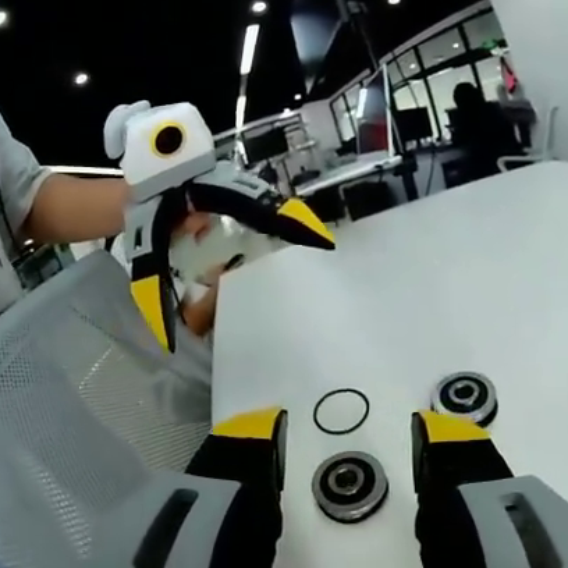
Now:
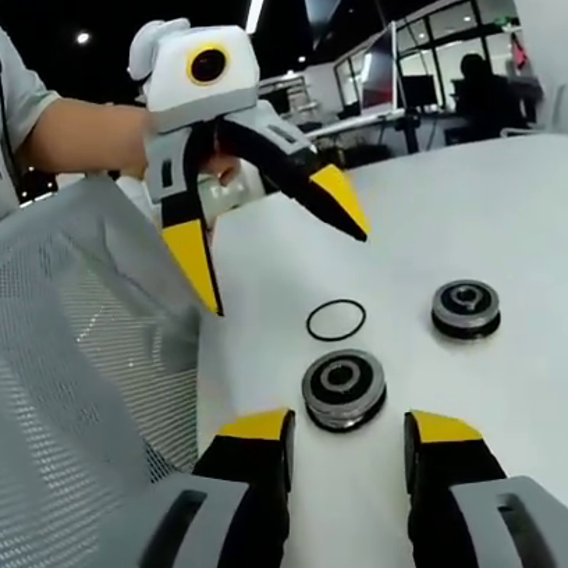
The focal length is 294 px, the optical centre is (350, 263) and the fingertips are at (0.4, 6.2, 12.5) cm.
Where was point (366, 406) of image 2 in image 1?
[371, 503]
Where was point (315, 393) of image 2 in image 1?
[324, 493]
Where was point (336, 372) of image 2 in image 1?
[342, 476]
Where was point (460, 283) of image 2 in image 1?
[460, 376]
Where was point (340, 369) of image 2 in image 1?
[346, 473]
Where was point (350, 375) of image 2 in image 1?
[355, 478]
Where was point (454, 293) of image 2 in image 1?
[453, 389]
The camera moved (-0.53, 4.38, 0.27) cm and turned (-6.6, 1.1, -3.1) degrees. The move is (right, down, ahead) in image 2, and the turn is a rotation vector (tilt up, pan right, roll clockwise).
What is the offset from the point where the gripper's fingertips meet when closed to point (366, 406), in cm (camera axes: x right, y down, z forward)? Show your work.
In image 1: (371, 503)
Lens distortion: too large to triangulate
Depth by eye ≈ 12.4 cm
Right of the camera ≈ 0.7 cm
Down from the camera ≈ 6.6 cm
From the fingertips = (right, down, depth) − fingertips = (0.7, 6.6, 12.4) − (0.4, 6.2, 12.5) = (0.3, 0.4, -0.1) cm
Between the fingers? yes
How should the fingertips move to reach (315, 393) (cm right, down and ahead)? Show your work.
In image 1: (324, 493)
Lens distortion: too large to triangulate
Depth by eye ≈ 13.2 cm
Right of the camera ≈ -1.7 cm
Down from the camera ≈ 6.3 cm
From the fingertips = (right, down, depth) − fingertips = (-1.7, 6.3, 13.2) − (0.4, 6.2, 12.5) = (-2.1, 0.1, 0.7) cm
Between the fingers? maybe
